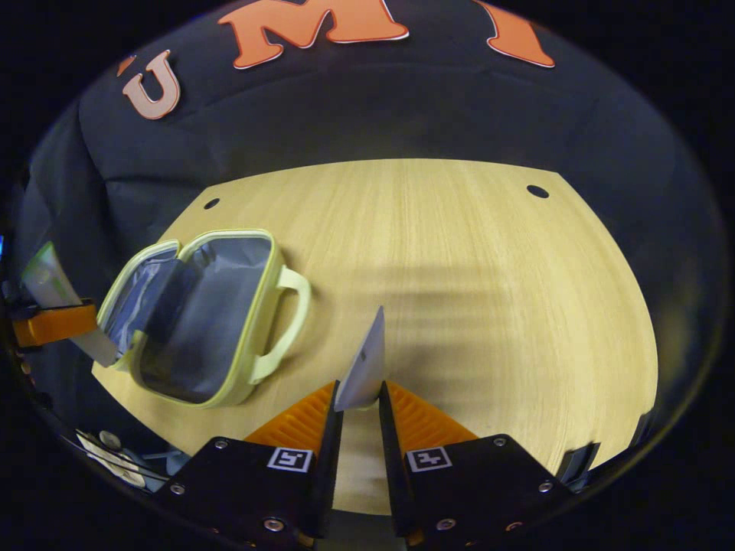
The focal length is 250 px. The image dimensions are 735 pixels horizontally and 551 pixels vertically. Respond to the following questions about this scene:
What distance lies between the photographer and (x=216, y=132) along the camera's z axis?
48.5 centimetres

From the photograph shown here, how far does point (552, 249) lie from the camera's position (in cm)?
34.9

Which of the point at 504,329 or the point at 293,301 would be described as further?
the point at 293,301

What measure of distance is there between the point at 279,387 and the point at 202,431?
6.08 inches

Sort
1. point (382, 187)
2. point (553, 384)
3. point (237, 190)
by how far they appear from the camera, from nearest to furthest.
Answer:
point (553, 384)
point (382, 187)
point (237, 190)

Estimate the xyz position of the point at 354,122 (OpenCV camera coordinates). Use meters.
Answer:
(-0.026, -0.413, 0.482)

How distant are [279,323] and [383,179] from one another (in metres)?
0.426

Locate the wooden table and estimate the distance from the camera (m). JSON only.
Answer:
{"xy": [477, 291], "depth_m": 0.319}

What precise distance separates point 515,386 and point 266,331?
1.030ft

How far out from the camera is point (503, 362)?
248 mm

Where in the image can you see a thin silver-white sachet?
[364,363]

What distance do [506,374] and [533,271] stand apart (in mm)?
190

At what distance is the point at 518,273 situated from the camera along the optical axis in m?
0.327

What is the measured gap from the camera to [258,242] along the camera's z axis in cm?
36.6

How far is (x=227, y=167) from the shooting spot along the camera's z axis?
24.61 inches

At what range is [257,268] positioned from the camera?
1.294ft

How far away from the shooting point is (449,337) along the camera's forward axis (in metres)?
0.282

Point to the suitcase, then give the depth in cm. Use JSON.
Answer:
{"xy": [247, 337], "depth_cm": 24.0}

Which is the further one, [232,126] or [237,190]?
[237,190]

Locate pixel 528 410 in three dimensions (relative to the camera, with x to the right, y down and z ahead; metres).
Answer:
(0.191, 0.174, 0.200)
